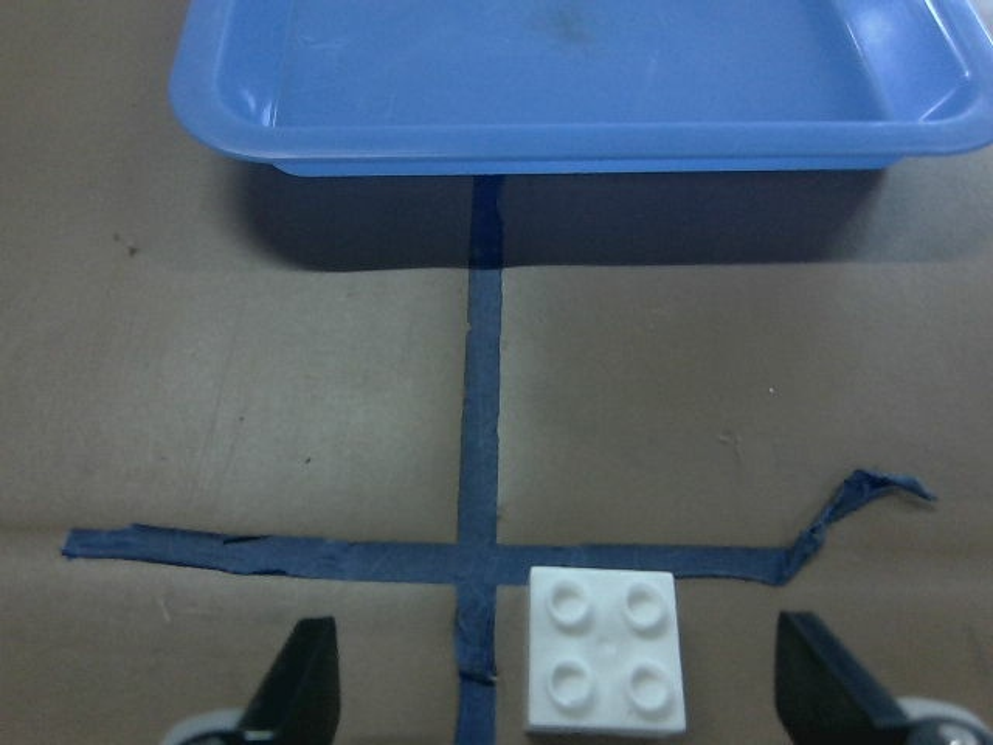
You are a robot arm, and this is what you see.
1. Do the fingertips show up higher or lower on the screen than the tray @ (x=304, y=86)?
Lower.
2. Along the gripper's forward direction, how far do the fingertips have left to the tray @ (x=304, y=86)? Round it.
12 centimetres.
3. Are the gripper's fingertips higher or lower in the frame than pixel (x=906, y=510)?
Lower.
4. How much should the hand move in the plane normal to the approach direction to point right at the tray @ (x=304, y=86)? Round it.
Left by 8 centimetres, up by 15 centimetres.
